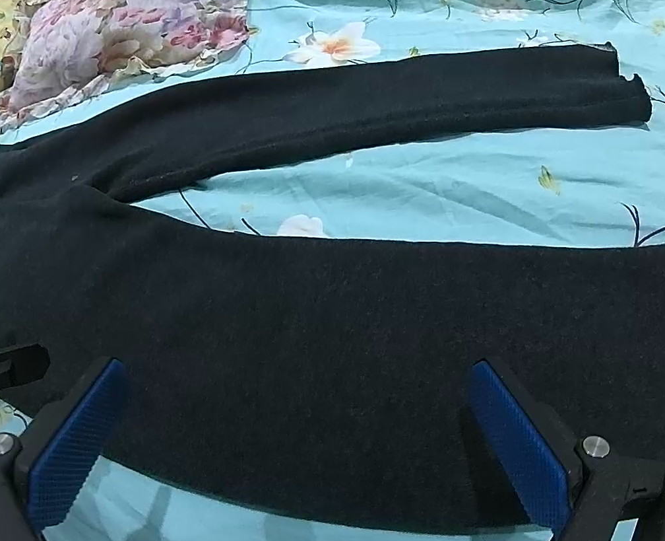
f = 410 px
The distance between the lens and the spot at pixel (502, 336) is 14.1 centimetres.
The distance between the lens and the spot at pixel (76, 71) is 43.4 centimetres.
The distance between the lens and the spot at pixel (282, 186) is 24.0 centimetres.
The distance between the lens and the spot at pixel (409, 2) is 42.1 centimetres.
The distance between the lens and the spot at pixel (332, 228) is 20.9 centimetres.
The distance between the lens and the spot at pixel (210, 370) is 16.3 centimetres.
